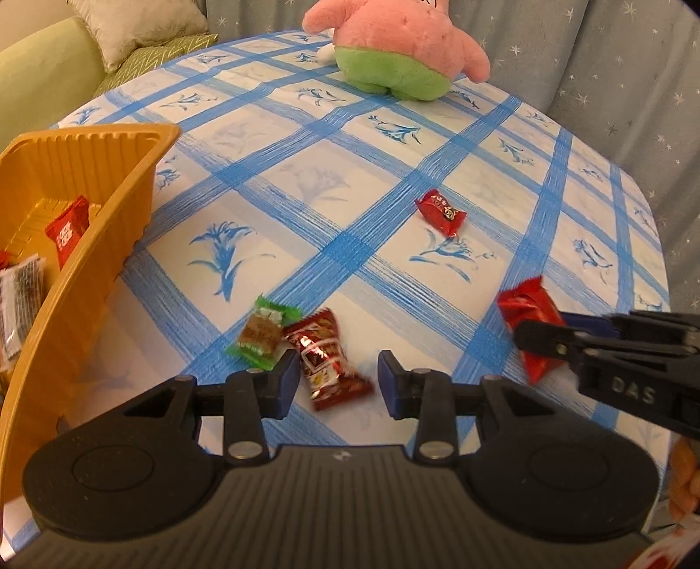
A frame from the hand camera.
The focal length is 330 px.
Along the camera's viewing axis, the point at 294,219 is 23 cm out.
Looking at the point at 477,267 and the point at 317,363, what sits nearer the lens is the point at 317,363.
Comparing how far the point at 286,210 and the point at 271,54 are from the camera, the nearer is the point at 286,210.
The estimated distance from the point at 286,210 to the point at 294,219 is 1 cm.
